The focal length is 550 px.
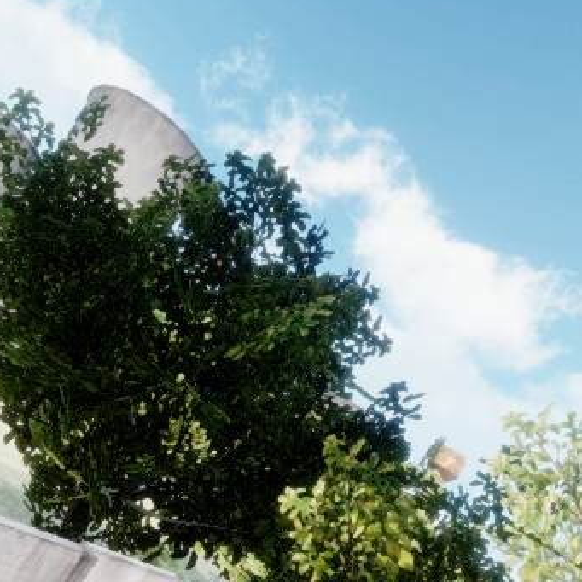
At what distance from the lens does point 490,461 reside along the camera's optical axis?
277 inches

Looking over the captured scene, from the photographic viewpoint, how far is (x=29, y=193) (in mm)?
8252

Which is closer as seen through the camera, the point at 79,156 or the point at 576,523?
the point at 576,523

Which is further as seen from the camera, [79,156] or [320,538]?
[79,156]

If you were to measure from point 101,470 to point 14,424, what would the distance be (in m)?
2.10

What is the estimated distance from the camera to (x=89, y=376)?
7.47 meters

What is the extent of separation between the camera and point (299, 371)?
10810 mm

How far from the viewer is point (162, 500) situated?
31.9 feet

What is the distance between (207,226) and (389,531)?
421 centimetres

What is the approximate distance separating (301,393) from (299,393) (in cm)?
2

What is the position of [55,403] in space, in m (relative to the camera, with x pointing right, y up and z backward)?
(-3.75, -1.79, -8.06)

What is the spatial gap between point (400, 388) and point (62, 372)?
4387 millimetres

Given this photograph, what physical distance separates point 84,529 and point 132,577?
2463mm

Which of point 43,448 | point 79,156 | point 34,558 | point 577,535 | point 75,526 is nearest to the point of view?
point 34,558

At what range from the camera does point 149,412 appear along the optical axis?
8292 millimetres

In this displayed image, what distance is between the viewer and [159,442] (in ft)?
30.1

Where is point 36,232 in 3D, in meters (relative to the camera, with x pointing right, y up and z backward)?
(-3.00, 0.67, -6.09)

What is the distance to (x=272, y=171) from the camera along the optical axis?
9643 millimetres

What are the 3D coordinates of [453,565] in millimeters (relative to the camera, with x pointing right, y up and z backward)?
(2202, -3871, -7758)

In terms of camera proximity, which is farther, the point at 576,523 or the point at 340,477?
the point at 576,523

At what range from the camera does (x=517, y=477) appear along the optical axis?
21.1 feet

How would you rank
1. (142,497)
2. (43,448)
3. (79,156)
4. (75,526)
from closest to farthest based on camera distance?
(79,156), (43,448), (75,526), (142,497)

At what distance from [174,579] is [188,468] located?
152 centimetres
